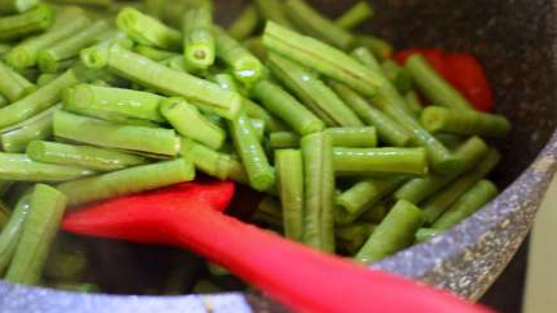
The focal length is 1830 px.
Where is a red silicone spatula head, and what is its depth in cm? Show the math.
Position in the image: (147, 211)
Edge pixels: (64, 229), (234, 190)
Size in the image = √((234 - 64)² + (229 - 190)²) = 174 px
Actual size ≈ 5.0 cm
Depth = focal length × actual size / size in the image = 1830 × 5.0 / 174 = 52.6 cm
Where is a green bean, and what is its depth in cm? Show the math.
Position in the image: (128, 182)
Edge pixels: (64, 193), (210, 150)
Size in the image = √((210 - 64)² + (193 - 150)²) = 152 px
Actual size ≈ 4.4 cm
Depth = focal length × actual size / size in the image = 1830 × 4.4 / 152 = 53.0 cm
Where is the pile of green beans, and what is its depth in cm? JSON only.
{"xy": [128, 119], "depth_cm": 53.8}
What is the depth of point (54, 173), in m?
0.535
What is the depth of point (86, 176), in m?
0.540
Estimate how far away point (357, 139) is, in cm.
55.2
